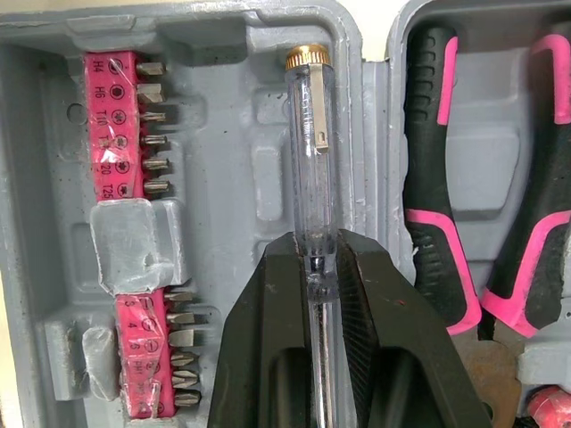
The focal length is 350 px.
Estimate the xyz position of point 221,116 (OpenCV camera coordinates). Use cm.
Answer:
(-2.3, -3.3, 11.9)

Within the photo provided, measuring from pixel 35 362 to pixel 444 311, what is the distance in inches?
5.59

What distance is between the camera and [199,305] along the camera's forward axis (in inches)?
4.97

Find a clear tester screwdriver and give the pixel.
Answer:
(308, 134)

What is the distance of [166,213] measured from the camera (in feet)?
0.38

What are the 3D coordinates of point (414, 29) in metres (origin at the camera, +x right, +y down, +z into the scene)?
(0.040, -0.058, 0.109)

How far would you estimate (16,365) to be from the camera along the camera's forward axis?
0.392ft

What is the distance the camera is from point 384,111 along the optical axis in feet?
0.35

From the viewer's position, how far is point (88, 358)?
0.12m

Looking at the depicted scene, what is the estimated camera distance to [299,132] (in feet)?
0.33

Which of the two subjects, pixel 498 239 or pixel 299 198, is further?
pixel 498 239

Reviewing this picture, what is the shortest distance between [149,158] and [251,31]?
5.3cm

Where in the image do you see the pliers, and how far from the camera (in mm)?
(427, 160), 109 mm

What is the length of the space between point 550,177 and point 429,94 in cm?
4.5

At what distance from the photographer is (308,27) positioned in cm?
10.4

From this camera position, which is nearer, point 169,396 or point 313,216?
point 313,216

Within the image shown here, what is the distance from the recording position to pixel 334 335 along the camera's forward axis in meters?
0.11

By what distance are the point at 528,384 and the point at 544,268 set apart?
45 millimetres

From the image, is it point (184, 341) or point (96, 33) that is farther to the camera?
point (184, 341)
